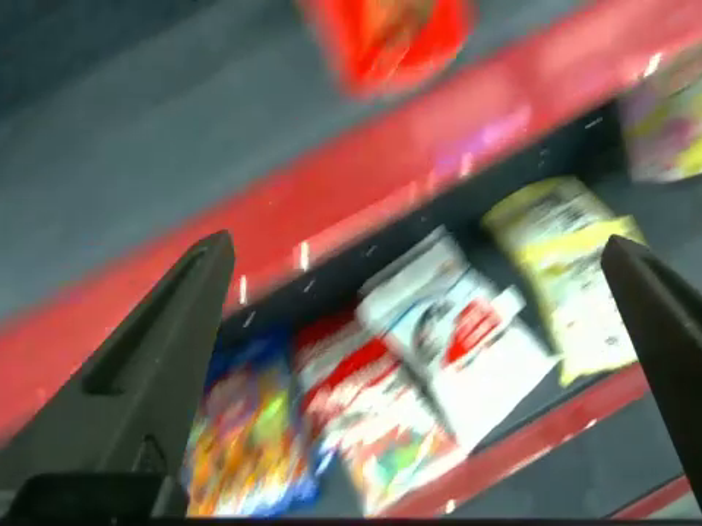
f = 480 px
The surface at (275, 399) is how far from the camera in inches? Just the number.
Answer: 23.7
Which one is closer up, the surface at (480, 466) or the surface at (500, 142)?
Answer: surface at (500, 142)
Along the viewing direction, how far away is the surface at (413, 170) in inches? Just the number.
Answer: 8.6
